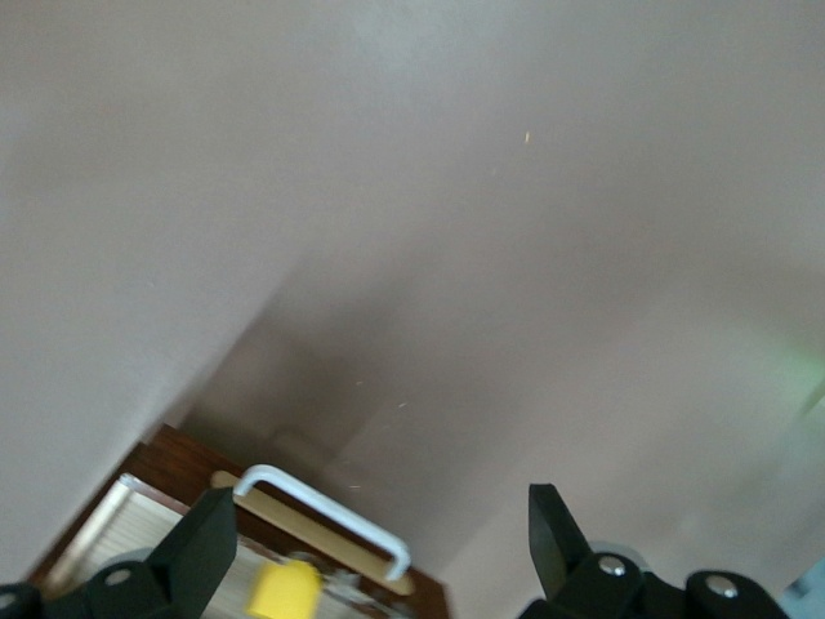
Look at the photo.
Q: If the gripper were to line up with the handle, would it shift left or right? Tell me briefly.
A: Left for the handle.
Q: The yellow block at (x=288, y=589) within 0.2 metres of the fingers' ends? (yes/no)
A: No.
Q: Robot self-check: advance 0.1 metres in gripper direction; still short of the handle? (yes/no)
A: Yes.
